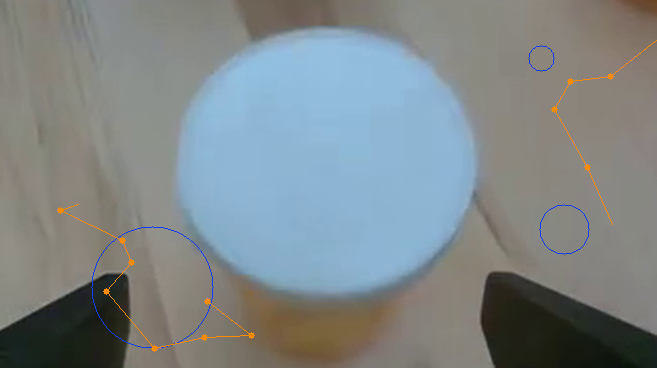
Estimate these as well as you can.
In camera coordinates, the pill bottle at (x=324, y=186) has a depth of 9 centimeters.
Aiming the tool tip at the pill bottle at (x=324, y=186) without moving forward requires 0 centimeters to the right and 2 centimeters up.
